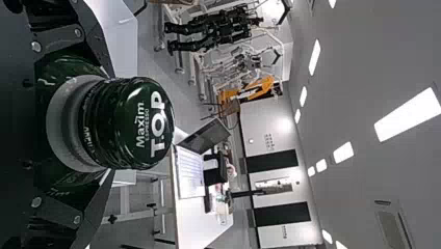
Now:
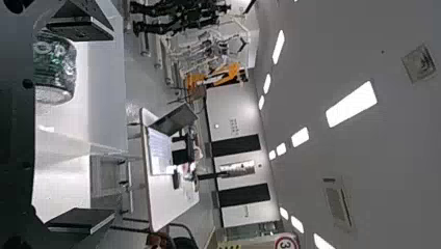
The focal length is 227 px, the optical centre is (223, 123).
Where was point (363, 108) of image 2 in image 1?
[423, 119]
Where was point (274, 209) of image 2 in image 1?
[315, 230]
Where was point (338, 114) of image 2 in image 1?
[390, 127]
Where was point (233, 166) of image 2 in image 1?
[269, 183]
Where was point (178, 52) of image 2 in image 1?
[211, 68]
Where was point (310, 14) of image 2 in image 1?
[350, 19]
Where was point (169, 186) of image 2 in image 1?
[199, 209]
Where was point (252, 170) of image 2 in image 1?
[289, 188]
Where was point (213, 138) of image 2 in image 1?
[248, 153]
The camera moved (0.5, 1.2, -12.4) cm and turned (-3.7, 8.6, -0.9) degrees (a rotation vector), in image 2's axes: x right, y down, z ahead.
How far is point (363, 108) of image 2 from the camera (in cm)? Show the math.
Same point in image 1: (423, 119)
Lens distortion: small
Corrected for the turn = (423, 119) rotated by (3.7, -8.6, 0.9) degrees = (370, 108)
Parallax in x = 370 - 363 = 7 px, too small to triangulate
Estimated depth ≈ 262.8 cm
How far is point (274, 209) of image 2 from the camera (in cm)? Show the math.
Same point in image 1: (315, 230)
Lens distortion: small
Corrected for the turn = (315, 230) rotated by (3.7, -8.6, 0.9) degrees = (274, 209)
Parallax in x = 274 - 274 = 0 px, too small to triangulate
Estimated depth ≈ 699.9 cm
